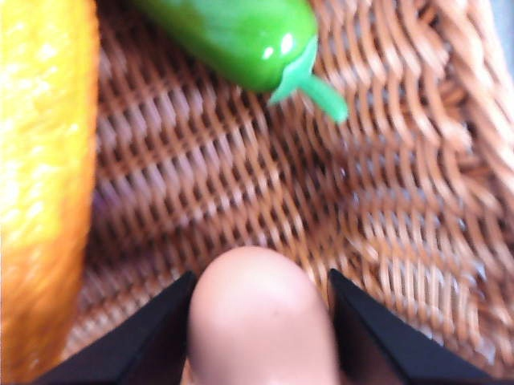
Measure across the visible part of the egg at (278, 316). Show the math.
Physical span ~ 4.0 cm
Endpoints: (189, 316), (329, 316)
Span in the image = 329 - 189 = 140 px
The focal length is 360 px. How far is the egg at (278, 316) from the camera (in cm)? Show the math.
Depth = focal length * physical span / span in the image = 360 * 4.0 / 140 = 10.3 cm
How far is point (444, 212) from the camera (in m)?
0.112
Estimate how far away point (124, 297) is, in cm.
13.5
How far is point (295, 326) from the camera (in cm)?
9.7
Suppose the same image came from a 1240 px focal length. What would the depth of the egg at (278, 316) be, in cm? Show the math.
Depth = focal length * physical span / span in the image = 1240 * 4.0 / 140 = 35.4 cm
